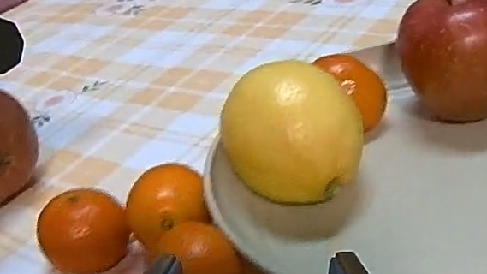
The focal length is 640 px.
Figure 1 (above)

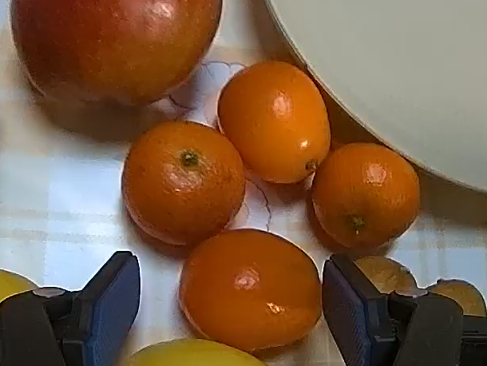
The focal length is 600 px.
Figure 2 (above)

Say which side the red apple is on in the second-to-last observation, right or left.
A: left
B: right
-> B
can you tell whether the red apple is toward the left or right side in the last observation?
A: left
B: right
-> A
